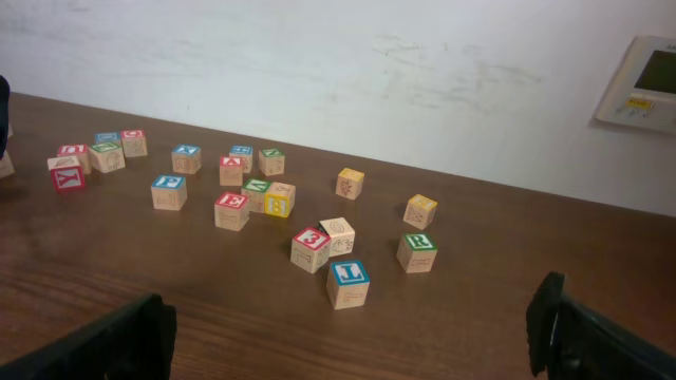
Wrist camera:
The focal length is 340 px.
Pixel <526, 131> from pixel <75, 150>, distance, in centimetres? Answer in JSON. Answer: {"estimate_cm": 66.4}
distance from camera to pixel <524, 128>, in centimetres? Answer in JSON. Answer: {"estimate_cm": 55.5}
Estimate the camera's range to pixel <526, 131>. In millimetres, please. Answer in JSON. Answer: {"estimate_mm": 558}
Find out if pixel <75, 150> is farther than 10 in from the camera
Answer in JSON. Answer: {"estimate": true}
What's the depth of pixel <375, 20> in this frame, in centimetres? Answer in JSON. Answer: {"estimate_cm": 51.7}
